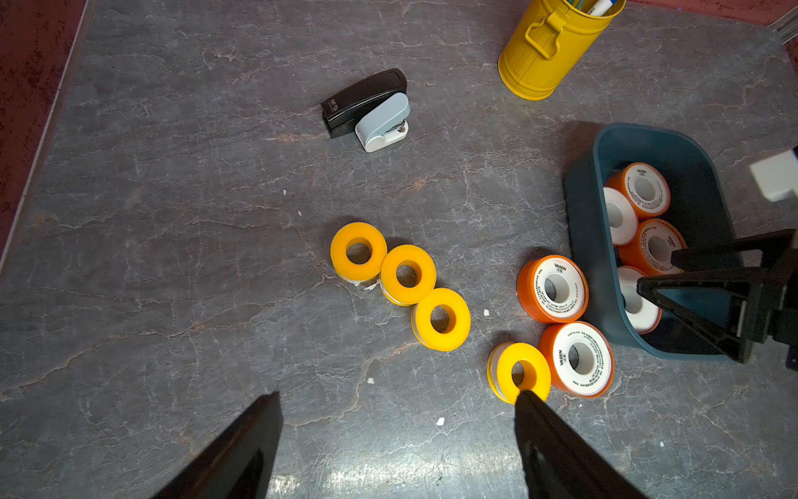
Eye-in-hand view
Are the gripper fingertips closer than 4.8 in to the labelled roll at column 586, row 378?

Nope

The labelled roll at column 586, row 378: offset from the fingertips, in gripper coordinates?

Right by 7.8 in, down by 6.2 in and forward by 5.5 in

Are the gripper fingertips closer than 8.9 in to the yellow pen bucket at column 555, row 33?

Nope

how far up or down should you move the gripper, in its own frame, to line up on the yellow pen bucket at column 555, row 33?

Up by 5.8 in

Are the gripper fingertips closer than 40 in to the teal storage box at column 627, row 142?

Yep

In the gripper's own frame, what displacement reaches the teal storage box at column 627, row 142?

Right by 11.3 in, up by 1.6 in and forward by 11.9 in

